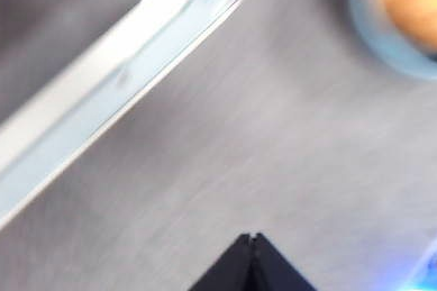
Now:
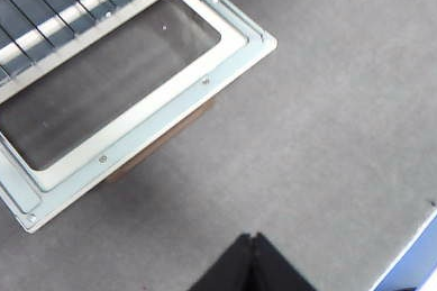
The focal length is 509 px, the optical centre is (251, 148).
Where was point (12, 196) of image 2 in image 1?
out of view
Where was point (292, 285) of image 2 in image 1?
on the gripper
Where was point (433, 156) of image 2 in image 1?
[436, 166]
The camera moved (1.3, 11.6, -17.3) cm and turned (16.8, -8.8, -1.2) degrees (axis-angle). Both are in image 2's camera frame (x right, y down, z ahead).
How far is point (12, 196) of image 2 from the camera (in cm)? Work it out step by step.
Same point in image 1: out of view, so can't triangulate
Depth ≈ 43.2 cm
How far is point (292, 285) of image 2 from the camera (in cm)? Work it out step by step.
Same point in image 1: it moves with the camera, so can't triangulate
Depth ≈ 9.9 cm
